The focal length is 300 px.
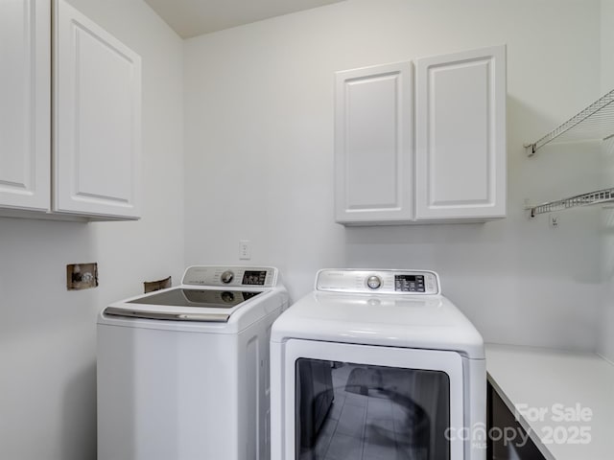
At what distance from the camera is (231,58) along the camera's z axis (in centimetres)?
211

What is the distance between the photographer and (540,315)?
1.57 metres

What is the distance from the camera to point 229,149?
2113mm

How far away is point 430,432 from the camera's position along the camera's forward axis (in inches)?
39.5

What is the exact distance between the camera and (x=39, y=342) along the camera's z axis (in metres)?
1.29

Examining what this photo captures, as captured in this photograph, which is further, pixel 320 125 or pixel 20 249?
pixel 320 125

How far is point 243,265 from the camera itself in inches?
80.2

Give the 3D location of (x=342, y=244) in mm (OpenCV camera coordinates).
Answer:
(223, 92, 1876)

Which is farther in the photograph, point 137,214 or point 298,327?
point 137,214

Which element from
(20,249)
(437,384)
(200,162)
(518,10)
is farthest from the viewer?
(200,162)

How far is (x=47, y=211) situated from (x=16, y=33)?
21.9 inches

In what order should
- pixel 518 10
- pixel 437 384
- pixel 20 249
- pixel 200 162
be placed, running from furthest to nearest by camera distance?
pixel 200 162, pixel 518 10, pixel 20 249, pixel 437 384

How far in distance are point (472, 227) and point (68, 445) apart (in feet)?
7.48

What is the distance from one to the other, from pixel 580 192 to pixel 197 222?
2.26 m

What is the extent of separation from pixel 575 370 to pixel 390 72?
5.17 feet

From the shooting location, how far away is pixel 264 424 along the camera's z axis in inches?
56.7

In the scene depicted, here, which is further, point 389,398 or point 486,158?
point 486,158

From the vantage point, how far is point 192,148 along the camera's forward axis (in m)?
2.20

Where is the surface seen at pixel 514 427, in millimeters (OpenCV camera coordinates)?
(1049, 1000, 1528)

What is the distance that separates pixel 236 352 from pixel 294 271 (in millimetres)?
821

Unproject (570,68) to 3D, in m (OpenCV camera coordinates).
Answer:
(1.33, -0.82, 1.53)

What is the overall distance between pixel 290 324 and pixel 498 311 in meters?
1.21

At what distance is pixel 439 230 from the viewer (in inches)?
67.8
